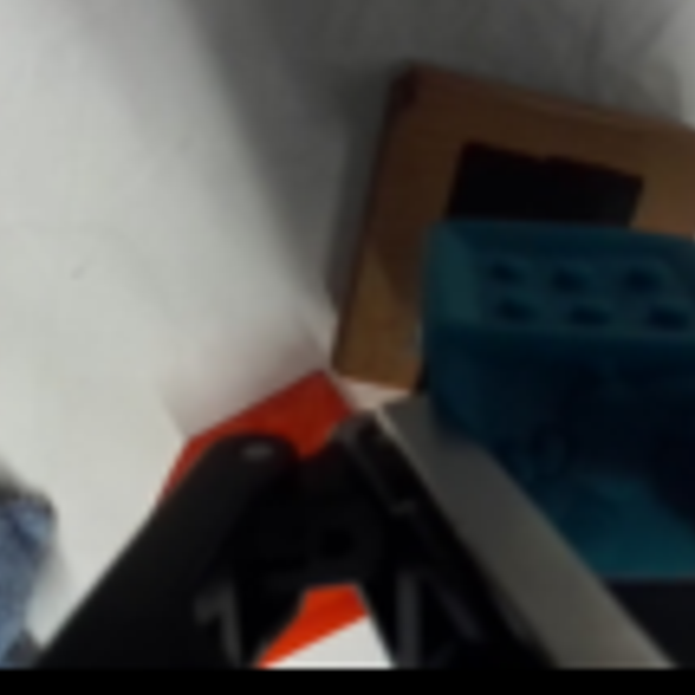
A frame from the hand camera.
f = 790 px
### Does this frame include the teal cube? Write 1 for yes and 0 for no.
1

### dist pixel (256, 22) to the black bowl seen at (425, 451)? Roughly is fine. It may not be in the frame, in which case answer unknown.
unknown

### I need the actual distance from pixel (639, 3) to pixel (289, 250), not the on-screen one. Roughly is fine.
13cm

